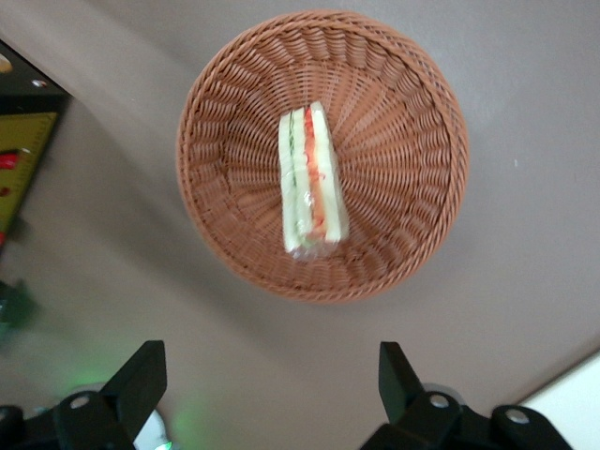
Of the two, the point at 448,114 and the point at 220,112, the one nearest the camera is the point at 448,114.
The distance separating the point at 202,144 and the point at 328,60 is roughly 15.8 centimeters.
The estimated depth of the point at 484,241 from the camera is 41.5 centimeters.
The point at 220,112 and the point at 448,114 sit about 22.7 centimeters from each other.
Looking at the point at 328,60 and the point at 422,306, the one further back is the point at 422,306.
